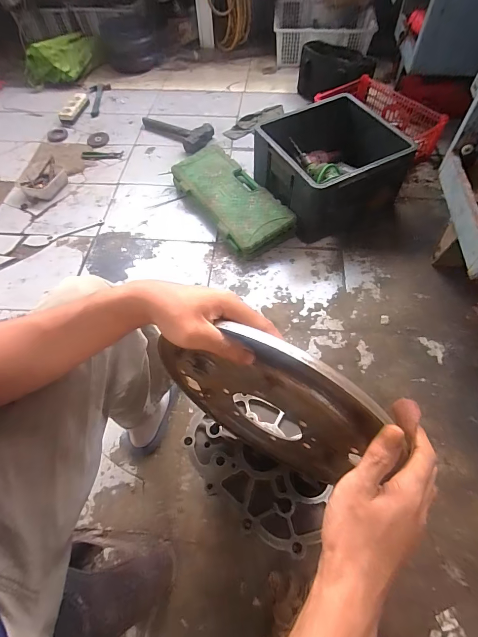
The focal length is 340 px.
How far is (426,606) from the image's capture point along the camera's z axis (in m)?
0.615

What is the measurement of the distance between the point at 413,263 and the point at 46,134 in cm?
157.6

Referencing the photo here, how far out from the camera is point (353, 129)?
112.8 cm

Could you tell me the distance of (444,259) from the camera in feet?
3.327

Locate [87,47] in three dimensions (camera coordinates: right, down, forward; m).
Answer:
(-0.735, -1.316, 1.639)

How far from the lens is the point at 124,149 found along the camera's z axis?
1370 millimetres

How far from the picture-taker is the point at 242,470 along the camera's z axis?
0.511m

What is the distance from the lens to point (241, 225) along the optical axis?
1.053 m

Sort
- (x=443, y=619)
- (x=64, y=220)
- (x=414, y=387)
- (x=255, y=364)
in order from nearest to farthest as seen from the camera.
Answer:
1. (x=255, y=364)
2. (x=443, y=619)
3. (x=414, y=387)
4. (x=64, y=220)

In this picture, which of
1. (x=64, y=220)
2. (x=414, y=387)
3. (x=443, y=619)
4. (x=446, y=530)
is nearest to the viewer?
(x=443, y=619)

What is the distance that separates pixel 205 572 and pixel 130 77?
205.2cm

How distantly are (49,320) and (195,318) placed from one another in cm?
13.6

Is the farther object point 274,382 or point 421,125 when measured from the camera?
point 421,125

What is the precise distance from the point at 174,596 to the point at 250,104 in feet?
5.913

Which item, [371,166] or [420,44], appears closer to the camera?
[371,166]

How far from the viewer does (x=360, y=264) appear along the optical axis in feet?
3.406

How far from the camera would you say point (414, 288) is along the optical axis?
3.237 ft

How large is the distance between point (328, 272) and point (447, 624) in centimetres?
81.0

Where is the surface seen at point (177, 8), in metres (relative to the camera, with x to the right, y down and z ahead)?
(-0.351, -1.757, 1.913)

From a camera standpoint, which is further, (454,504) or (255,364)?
(454,504)

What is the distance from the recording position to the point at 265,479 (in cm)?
50.1

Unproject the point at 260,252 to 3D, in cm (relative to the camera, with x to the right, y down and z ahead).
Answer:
(6.8, -20.7, 105.1)

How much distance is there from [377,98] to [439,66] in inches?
8.82
